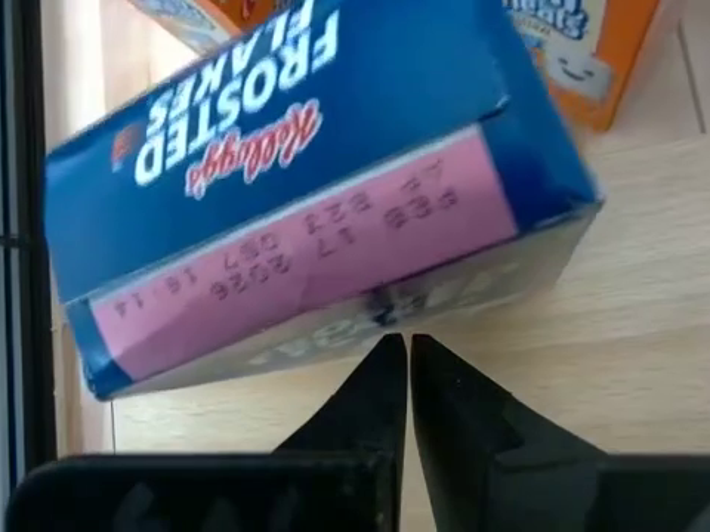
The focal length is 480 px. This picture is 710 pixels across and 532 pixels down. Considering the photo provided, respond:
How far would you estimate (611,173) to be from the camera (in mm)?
156

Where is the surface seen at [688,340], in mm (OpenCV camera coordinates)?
(103, 23, 145)

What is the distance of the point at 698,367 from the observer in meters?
0.143

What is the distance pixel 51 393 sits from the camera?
29.2 cm

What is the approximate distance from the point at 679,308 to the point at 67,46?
370 millimetres

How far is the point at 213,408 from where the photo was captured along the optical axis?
0.661ft

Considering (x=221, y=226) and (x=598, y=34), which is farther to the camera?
(x=598, y=34)

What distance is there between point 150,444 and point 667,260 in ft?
0.706

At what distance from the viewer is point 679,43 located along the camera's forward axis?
0.190 m

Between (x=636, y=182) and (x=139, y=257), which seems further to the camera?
(x=636, y=182)

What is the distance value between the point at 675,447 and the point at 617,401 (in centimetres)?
2.0

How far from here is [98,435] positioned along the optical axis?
279mm

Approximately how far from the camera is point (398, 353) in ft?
0.303

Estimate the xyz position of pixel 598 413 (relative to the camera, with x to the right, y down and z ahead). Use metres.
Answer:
(0.079, 0.048, 0.152)

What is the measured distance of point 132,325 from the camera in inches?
2.93

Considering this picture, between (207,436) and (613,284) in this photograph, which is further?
(207,436)

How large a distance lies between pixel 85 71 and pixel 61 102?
26 mm
